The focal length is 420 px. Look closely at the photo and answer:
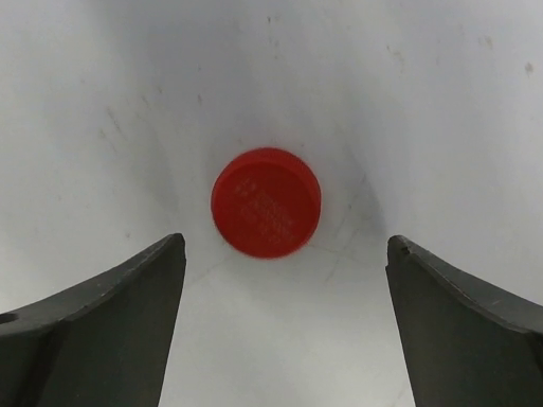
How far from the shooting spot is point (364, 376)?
17.5 centimetres

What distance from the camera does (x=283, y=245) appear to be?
149 millimetres

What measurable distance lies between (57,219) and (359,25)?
0.136 m

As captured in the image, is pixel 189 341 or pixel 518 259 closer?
pixel 518 259

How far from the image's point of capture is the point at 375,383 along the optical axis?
0.176 metres

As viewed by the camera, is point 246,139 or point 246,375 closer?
point 246,139

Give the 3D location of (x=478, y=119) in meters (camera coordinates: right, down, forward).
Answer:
(0.071, -0.029, 0.137)

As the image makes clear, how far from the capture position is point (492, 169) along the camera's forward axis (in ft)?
0.466

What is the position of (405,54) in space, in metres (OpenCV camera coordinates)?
(0.044, -0.049, 0.134)

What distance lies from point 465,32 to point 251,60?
2.78 inches

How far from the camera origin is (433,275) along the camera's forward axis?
0.332 ft

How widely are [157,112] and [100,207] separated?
4.5cm

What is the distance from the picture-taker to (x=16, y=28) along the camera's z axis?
146 mm

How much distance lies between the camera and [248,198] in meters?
0.145

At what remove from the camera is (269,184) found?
14.1 cm

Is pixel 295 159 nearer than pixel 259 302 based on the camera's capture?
Yes

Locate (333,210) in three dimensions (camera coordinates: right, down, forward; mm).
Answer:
(23, 3, 153)

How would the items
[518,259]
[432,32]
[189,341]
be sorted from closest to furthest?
[432,32]
[518,259]
[189,341]

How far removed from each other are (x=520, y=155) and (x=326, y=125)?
6.8 centimetres

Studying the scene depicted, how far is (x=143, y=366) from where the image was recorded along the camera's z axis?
10.9cm

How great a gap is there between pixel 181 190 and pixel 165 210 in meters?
0.011

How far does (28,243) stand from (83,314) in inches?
4.42

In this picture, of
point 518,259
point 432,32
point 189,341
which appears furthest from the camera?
point 189,341
